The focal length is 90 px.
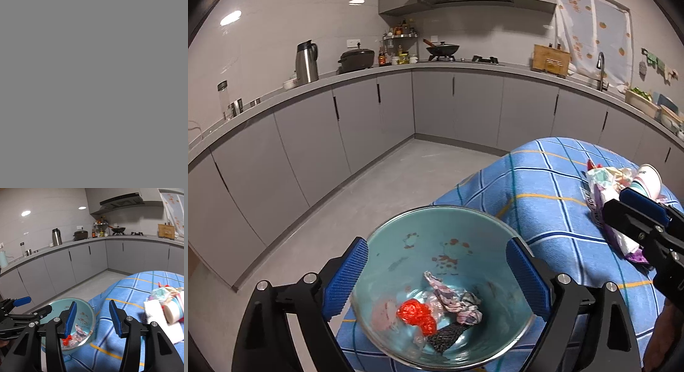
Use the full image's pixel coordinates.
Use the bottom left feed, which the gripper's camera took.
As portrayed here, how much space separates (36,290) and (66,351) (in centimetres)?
112.0

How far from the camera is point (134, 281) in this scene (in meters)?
0.342

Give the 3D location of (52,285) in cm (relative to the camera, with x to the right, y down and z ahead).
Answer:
(-57.7, 8.1, 118.8)

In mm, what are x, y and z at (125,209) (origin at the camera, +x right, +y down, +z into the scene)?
(784, -1641, 1407)

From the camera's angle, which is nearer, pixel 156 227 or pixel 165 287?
pixel 165 287

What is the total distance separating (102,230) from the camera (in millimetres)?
2043

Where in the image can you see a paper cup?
(181, 308)

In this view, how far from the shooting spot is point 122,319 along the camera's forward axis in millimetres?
80

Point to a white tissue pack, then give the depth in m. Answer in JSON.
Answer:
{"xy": [155, 312], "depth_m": 0.146}

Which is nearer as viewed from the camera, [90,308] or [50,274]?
[90,308]

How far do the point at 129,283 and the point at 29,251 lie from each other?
1321 millimetres

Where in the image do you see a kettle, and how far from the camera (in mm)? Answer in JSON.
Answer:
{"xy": [57, 237], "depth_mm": 1038}

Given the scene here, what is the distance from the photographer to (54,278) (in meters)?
1.173

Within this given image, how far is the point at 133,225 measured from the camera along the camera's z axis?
1.496 m

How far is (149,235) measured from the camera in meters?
1.327

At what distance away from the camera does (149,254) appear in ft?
3.629

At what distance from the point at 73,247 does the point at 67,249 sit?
105 millimetres

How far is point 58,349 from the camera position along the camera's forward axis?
1.74 inches

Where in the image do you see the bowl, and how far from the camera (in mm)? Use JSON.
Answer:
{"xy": [83, 308], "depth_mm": 330}

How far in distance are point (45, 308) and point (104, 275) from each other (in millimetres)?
1710

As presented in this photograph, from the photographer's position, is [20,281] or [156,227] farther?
[156,227]
